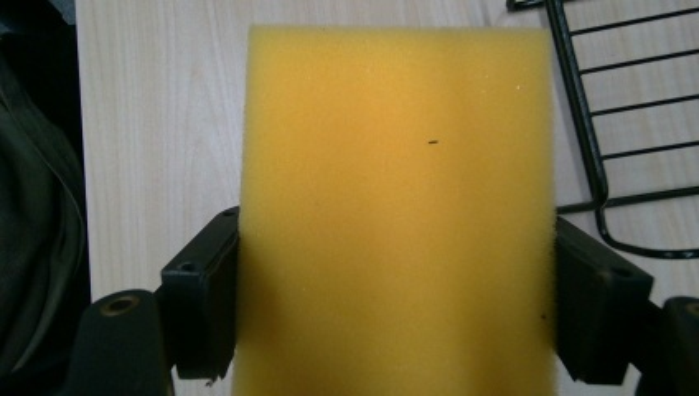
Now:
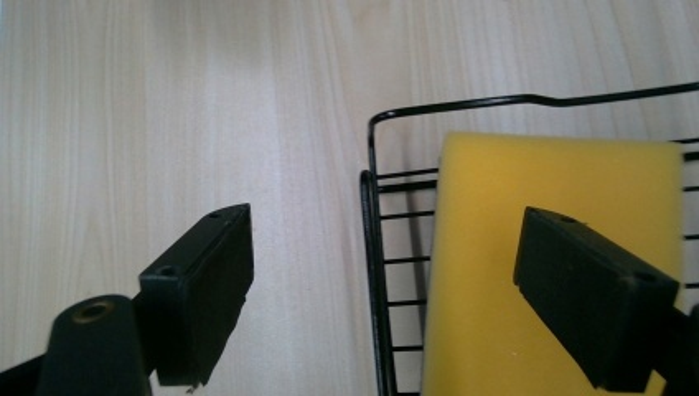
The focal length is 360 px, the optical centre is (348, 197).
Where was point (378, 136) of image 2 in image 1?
out of view
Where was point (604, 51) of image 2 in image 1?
out of view
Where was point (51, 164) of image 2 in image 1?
[142, 16]
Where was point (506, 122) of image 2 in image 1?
out of view
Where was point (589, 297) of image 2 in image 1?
on the gripper
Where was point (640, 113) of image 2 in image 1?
out of view
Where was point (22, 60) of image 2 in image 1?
out of view
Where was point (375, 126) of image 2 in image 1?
out of view
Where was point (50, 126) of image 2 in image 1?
out of view
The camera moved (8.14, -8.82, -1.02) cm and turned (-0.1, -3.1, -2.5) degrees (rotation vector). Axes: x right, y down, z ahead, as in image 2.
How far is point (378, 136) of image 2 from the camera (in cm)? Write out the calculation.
In image 1: out of view, so can't triangulate
Estimated depth ≈ 19.3 cm
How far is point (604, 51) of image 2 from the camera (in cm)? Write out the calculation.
In image 1: out of view, so can't triangulate
Estimated depth ≈ 18.0 cm
